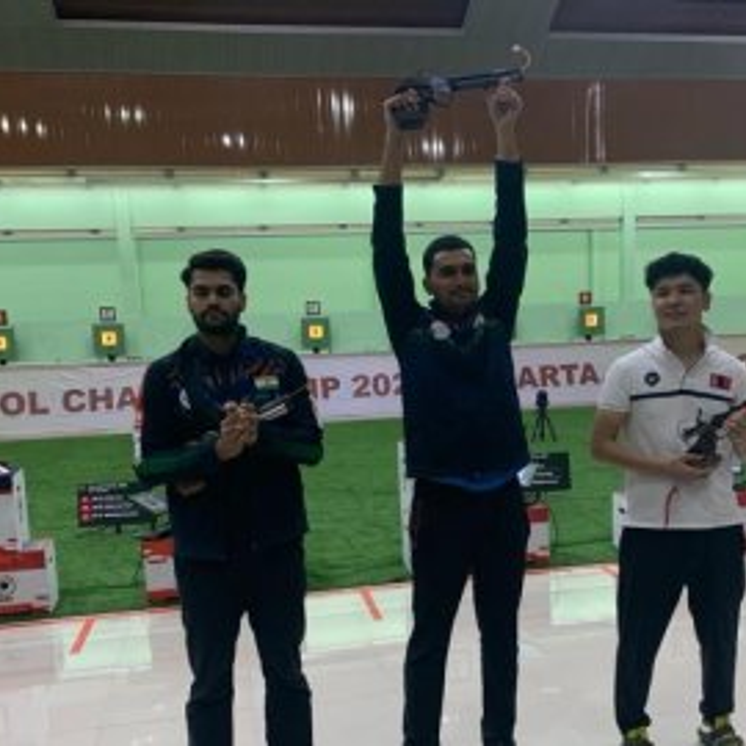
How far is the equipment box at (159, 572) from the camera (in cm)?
413.7
